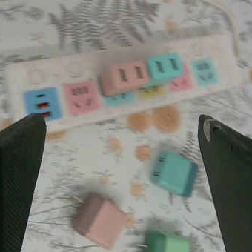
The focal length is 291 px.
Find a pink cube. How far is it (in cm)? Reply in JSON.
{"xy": [100, 220], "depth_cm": 29.5}
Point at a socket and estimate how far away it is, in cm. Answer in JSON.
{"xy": [52, 73], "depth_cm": 31.1}
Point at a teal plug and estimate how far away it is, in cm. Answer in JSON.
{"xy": [165, 67], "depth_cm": 30.7}
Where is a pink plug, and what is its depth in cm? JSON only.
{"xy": [124, 77], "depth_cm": 28.8}
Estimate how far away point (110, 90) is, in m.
0.300
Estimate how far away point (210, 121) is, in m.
0.127
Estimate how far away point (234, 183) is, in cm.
9.9
